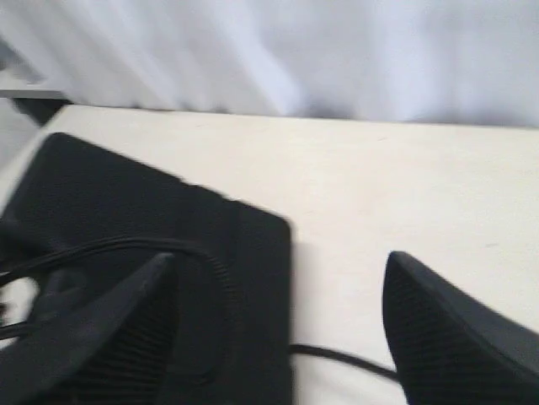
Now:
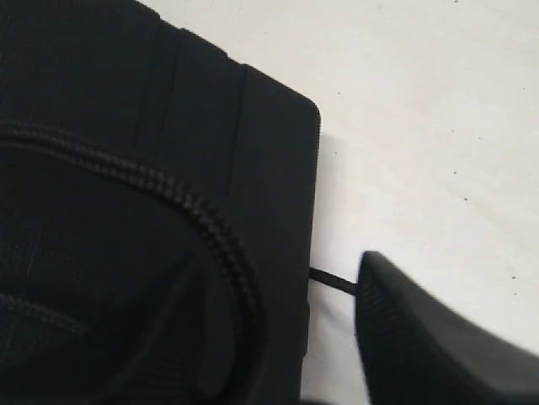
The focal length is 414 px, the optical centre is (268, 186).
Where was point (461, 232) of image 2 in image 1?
hidden
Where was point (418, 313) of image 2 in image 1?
on the gripper
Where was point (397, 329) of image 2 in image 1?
on the gripper
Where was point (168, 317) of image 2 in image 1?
on the gripper
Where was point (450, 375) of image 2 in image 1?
on the gripper
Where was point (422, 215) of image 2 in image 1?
hidden
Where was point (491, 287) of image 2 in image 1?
hidden
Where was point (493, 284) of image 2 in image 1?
hidden
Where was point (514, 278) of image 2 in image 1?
hidden
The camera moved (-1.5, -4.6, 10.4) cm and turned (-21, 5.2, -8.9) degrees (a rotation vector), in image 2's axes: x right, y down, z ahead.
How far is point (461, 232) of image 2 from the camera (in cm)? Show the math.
Match in image 1: hidden, so can't triangulate
Depth by eye ~ 24.9 cm
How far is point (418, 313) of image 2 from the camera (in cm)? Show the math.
Match in image 1: it moves with the camera, so can't triangulate
Depth by eye ~ 8.2 cm
